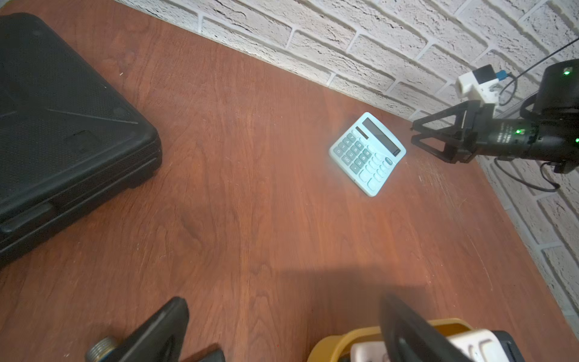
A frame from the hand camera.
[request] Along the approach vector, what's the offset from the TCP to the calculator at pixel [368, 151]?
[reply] Looks like 33.2 centimeters.
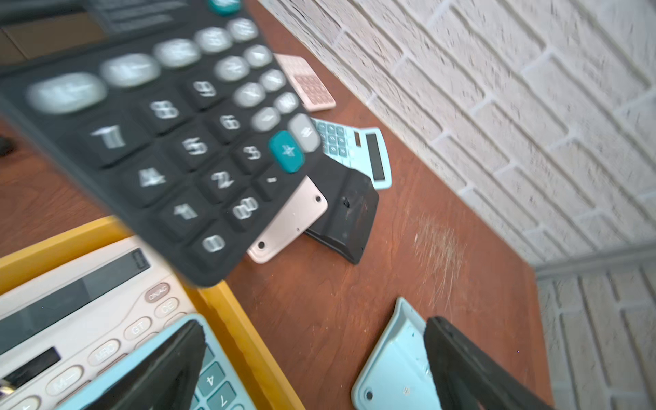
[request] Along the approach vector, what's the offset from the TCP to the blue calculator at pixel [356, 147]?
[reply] Looks like 35.5 centimeters.
